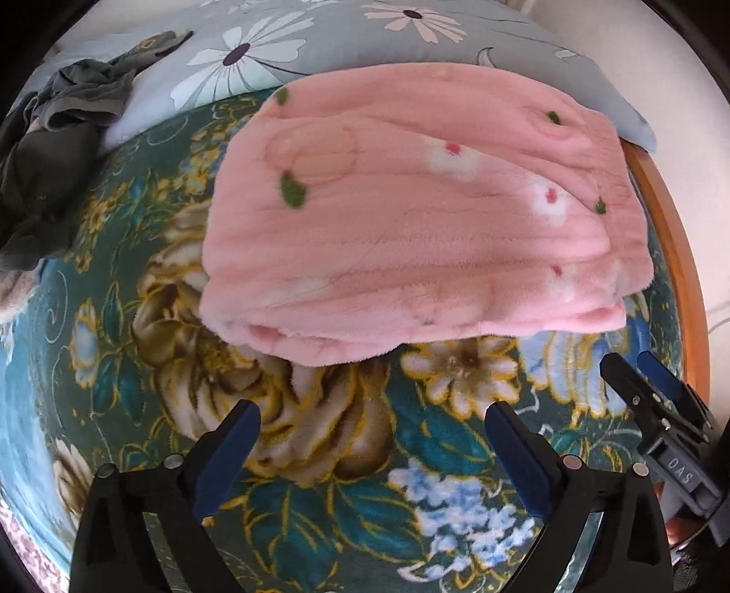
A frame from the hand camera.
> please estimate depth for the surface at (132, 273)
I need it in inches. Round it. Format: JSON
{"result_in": 8}
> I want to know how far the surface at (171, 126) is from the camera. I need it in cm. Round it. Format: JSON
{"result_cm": 24}
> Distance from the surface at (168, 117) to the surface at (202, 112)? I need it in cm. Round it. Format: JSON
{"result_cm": 7}
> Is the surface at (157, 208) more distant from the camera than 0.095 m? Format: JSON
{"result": true}
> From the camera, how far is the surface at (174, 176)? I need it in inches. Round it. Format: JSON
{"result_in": 9}
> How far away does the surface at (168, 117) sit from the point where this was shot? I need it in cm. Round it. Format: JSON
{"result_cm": 24}
